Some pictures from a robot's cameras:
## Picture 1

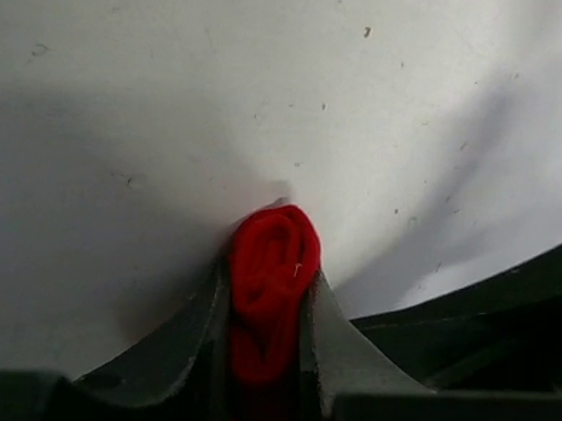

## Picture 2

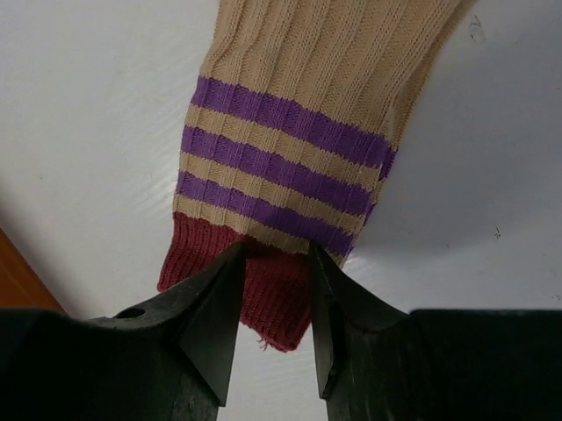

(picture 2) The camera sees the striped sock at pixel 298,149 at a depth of 127 mm.
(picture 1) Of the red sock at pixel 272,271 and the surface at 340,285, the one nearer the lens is the red sock at pixel 272,271.
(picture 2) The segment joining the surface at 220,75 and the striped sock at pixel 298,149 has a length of 38 mm.
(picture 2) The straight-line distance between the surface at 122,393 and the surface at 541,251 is 141 mm.
